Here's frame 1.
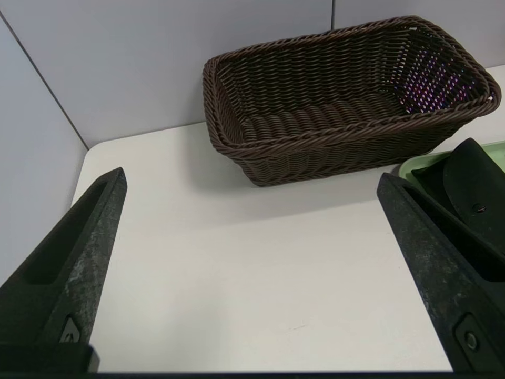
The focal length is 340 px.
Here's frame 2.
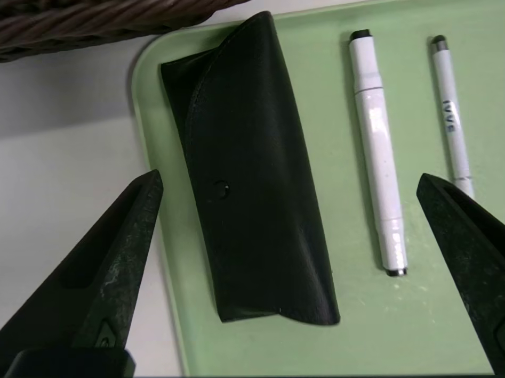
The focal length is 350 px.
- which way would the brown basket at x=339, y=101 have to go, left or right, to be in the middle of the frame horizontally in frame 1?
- left
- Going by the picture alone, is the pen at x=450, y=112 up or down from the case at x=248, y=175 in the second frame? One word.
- up
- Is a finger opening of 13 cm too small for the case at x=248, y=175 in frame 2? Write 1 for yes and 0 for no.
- 0
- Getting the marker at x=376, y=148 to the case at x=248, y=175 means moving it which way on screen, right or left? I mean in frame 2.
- left
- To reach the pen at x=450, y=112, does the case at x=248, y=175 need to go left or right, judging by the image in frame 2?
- right
